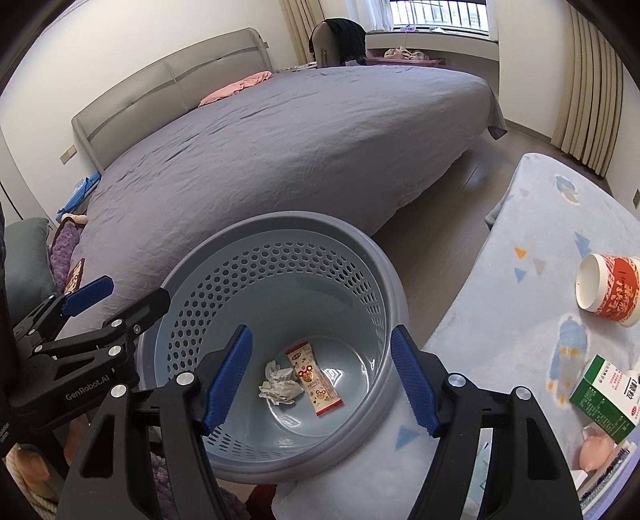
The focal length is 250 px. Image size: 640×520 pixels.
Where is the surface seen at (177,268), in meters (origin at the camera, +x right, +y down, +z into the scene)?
(-0.168, -0.006, 0.254)

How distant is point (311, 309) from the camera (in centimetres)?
37.8

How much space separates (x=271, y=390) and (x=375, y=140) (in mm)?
501

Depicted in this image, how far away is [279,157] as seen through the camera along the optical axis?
14.54 inches

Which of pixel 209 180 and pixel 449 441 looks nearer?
pixel 449 441

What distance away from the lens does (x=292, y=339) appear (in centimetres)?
42.6

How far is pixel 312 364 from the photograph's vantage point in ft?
1.306

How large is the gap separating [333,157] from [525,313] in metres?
0.371

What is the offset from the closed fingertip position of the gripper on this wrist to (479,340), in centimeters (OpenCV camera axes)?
(12.1, 1.5, 2.7)

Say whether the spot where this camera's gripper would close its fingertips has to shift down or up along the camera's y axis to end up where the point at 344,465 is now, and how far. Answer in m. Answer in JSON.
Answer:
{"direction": "down", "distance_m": 0.090}

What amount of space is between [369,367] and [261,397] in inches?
7.53

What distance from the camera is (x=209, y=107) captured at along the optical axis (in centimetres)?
126.9

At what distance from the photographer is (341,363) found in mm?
400

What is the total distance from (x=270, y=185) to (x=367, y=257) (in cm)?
22.4

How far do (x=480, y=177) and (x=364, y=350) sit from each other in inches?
45.09

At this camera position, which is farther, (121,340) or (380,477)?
(380,477)

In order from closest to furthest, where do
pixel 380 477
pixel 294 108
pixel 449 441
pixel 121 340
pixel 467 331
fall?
pixel 449 441 < pixel 121 340 < pixel 380 477 < pixel 467 331 < pixel 294 108

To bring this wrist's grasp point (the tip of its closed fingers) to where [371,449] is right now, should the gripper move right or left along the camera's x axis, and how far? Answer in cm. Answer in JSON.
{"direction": "right", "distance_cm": 3.2}

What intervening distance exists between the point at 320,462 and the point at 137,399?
0.109 meters

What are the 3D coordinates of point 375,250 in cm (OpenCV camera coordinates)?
(4.6, -1.9, 20.4)

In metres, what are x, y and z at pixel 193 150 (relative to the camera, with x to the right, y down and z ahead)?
(-0.338, -0.327, 0.530)

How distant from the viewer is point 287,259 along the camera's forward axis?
0.311 m

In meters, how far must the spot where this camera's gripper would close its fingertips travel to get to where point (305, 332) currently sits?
0.302

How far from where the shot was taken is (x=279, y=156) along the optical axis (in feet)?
1.216

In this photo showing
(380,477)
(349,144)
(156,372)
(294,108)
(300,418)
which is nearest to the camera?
(380,477)

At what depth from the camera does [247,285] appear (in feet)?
1.080

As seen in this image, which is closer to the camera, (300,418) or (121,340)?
(121,340)
